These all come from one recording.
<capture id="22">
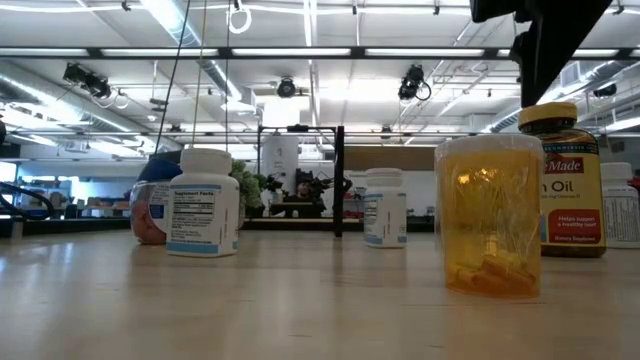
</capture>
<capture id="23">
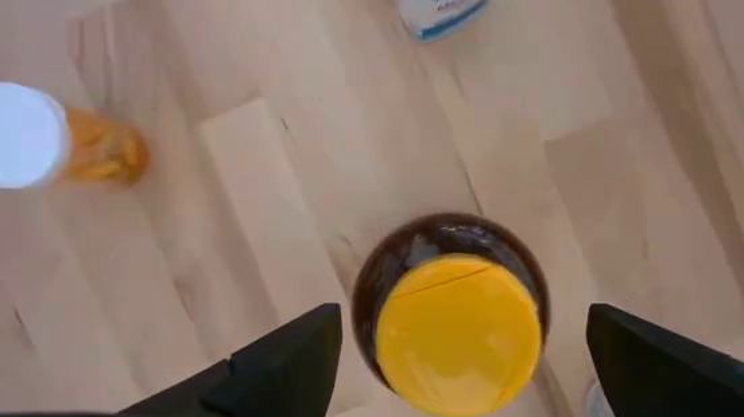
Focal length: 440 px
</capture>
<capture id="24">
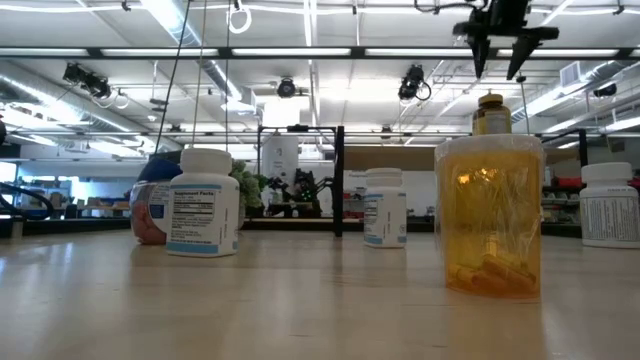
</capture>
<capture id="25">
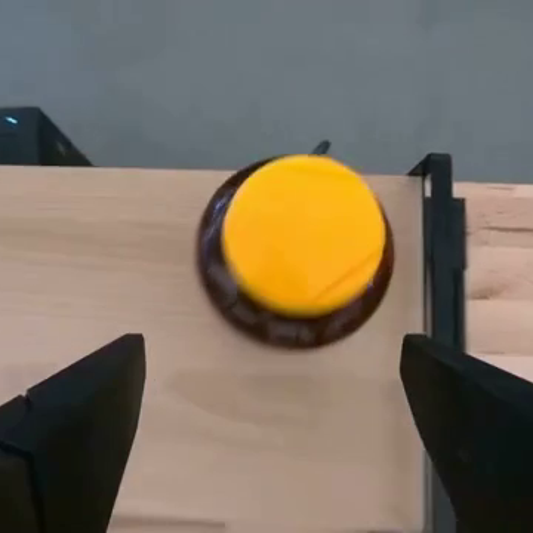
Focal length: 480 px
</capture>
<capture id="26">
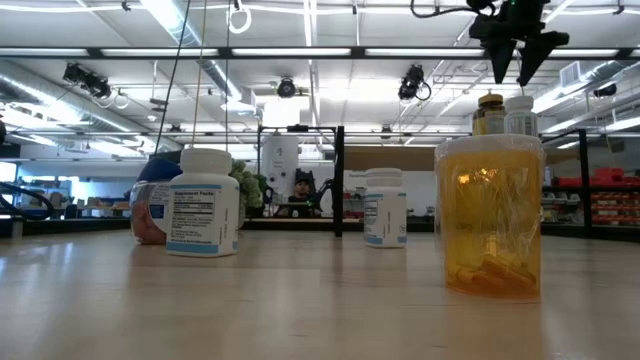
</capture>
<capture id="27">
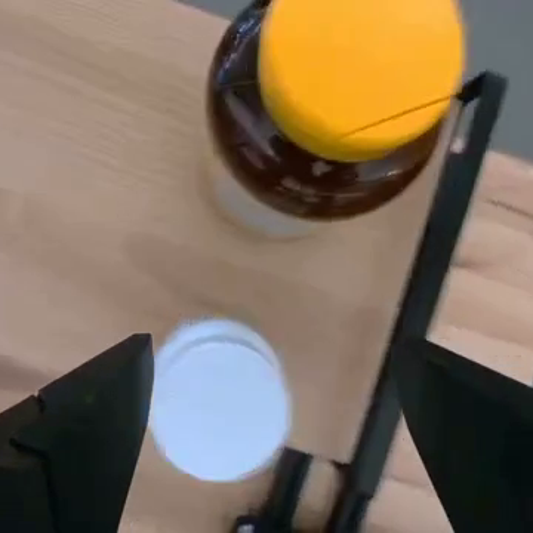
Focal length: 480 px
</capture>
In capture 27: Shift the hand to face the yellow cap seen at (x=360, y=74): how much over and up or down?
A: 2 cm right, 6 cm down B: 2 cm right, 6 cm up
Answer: B: 2 cm right, 6 cm up
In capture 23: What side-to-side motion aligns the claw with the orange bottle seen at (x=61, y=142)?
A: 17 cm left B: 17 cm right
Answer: A: 17 cm left
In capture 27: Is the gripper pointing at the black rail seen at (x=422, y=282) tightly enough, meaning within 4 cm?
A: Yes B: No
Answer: B: No
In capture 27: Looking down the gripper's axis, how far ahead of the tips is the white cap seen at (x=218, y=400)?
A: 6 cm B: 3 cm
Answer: B: 3 cm
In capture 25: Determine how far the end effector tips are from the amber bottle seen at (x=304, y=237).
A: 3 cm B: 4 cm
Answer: B: 4 cm
